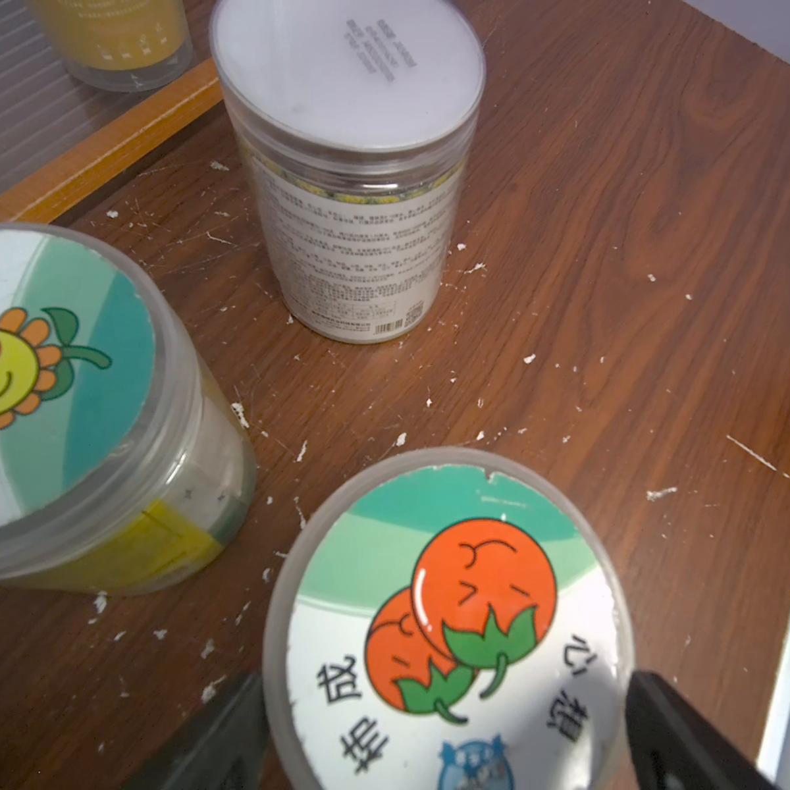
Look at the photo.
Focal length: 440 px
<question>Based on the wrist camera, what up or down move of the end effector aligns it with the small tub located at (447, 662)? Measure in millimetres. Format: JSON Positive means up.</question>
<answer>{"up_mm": 5}</answer>
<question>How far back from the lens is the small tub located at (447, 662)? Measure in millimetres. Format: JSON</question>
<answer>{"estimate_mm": 93}</answer>
